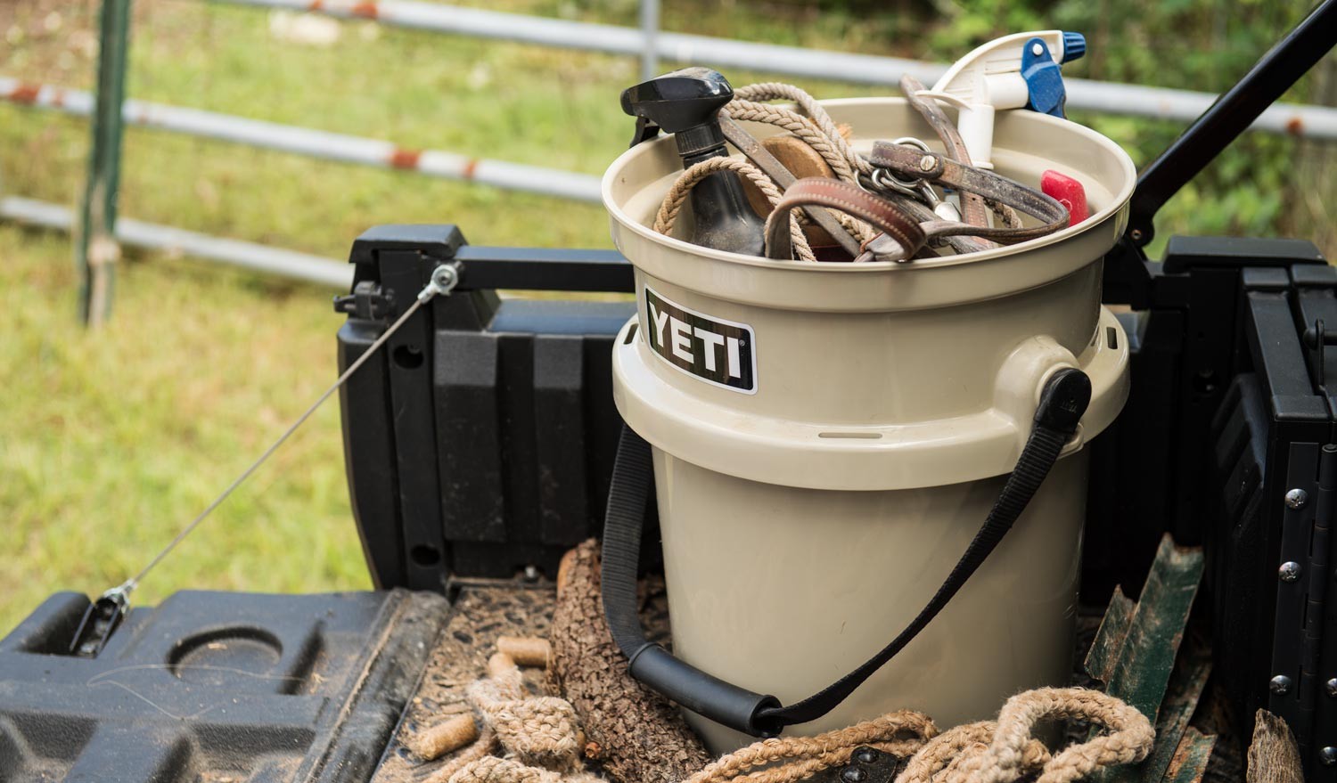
Prompt: Quick one: depth of the metal cable seen at (270, 449) (m)? Roughly is fine. Digits only.
Response: 1.4

Prompt: Which is at a greater distance from the camera, the surface at (508, 324) or the surface at (865, 500)?
Response: surface at (508, 324)

Prompt: Is the white spray bottle seen at (1005, 83) more than 2 metres from where the picture was taken? (Y/N)
Response: N

